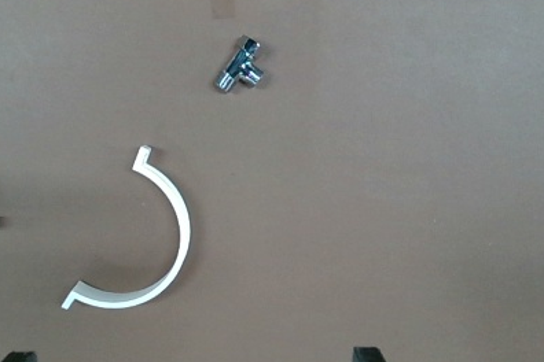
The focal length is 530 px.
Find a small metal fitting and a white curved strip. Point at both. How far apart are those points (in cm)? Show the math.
Small metal fitting: pixel (238, 66), depth ≈ 53.5 cm
White curved strip: pixel (183, 226), depth ≈ 55.4 cm
Offset across the image ≈ 17.3 cm
Depth offset = 55.4 - 53.5 = 1.9 cm
Straight-line distance = √(offset across the image² + depth offset²) = √(17.3² + 1.9²) = 17.4 cm
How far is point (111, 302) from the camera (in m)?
0.565
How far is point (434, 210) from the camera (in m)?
0.555
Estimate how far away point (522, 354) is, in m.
0.567
